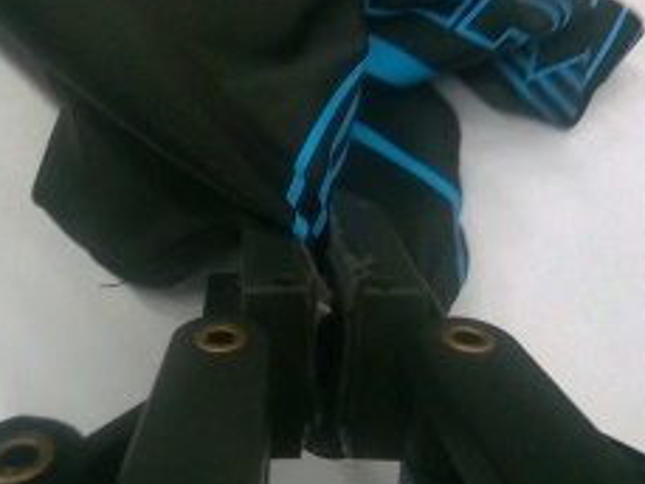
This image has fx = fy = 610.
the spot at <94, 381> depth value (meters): 0.15
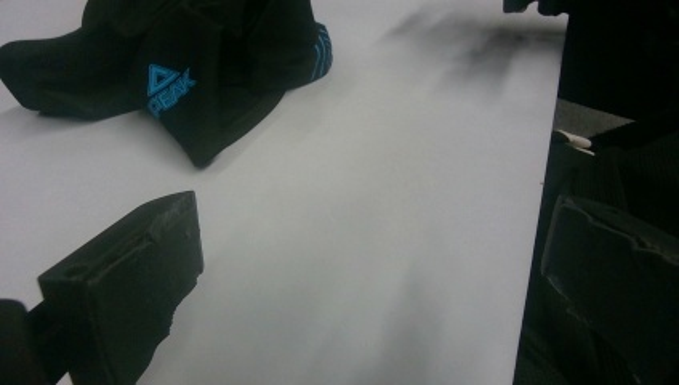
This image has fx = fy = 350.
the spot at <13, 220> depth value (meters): 0.17
